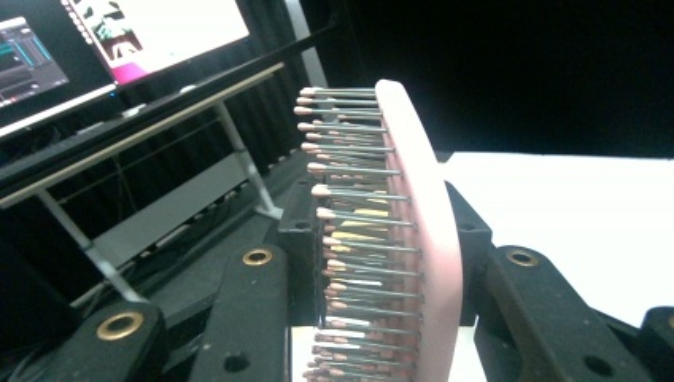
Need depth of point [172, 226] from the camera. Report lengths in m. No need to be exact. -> Roughly 1.59 metres
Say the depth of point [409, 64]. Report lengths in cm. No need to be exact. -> Roughly 112 centimetres
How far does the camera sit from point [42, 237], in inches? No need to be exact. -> Roughly 55 inches
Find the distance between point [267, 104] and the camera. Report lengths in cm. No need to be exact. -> Roughly 229 centimetres
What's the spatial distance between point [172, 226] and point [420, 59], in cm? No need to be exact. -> Roughly 128 centimetres
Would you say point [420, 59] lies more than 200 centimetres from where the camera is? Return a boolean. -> False
